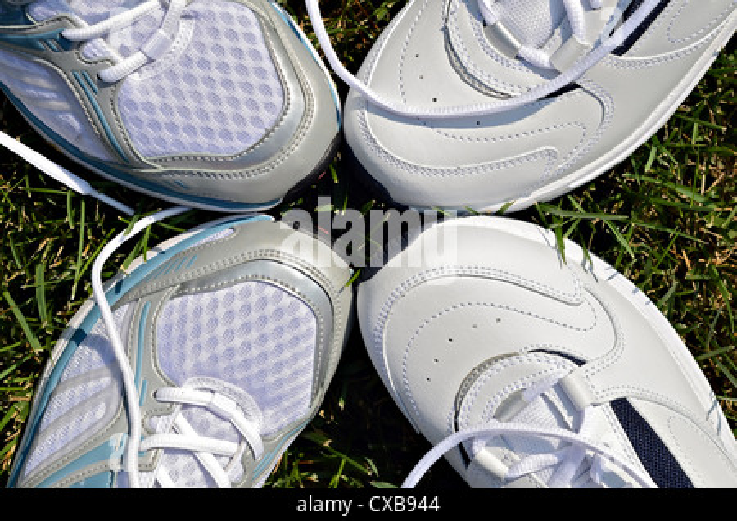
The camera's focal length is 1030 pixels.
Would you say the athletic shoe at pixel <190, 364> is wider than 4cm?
yes
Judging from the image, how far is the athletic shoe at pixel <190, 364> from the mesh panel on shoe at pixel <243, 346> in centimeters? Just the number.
2.2
